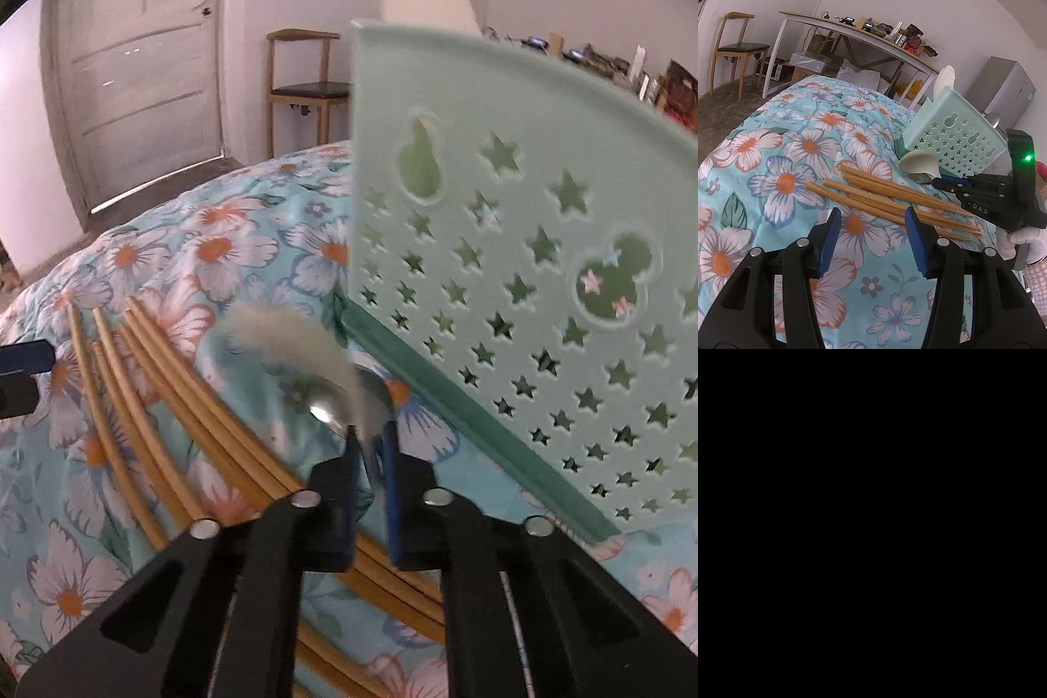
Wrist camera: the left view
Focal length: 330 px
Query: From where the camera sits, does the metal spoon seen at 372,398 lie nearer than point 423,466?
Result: No.
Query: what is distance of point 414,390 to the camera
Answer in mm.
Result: About 142 mm.
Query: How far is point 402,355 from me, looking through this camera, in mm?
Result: About 145 mm.
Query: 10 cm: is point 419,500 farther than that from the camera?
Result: No.
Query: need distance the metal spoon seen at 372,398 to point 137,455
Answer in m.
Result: About 0.100 m.
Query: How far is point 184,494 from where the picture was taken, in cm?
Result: About 10.4 cm.
